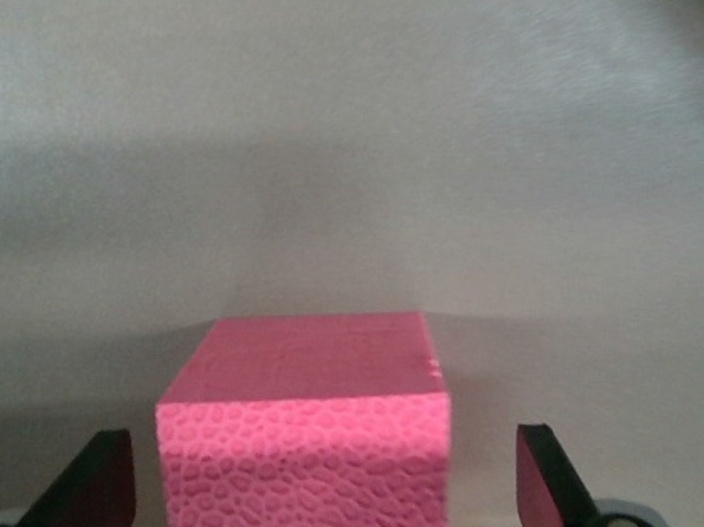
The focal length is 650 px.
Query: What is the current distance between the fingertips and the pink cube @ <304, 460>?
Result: 1.4 in
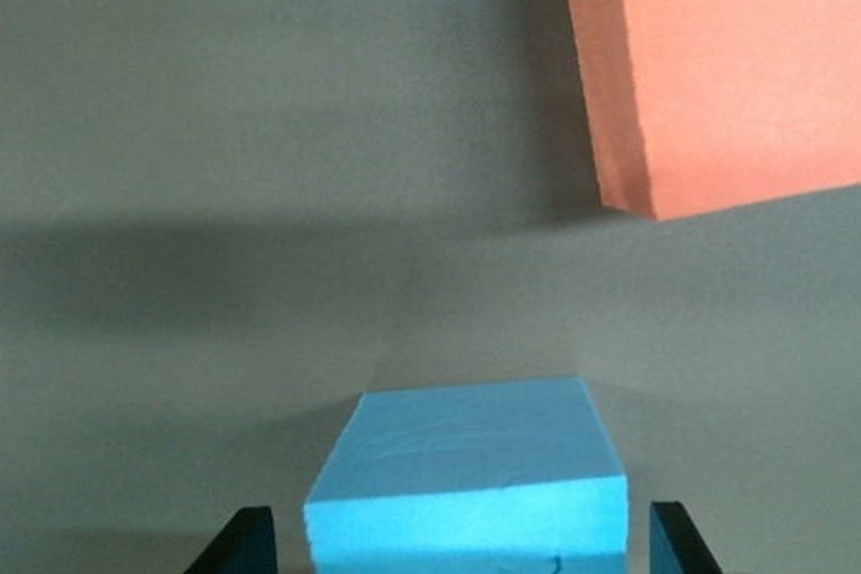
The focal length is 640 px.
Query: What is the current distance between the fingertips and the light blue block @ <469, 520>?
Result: 1.8 in
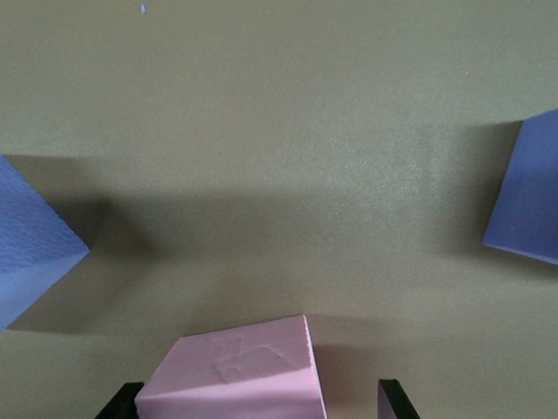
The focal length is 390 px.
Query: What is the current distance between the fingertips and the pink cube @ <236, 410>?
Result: 1.4 in
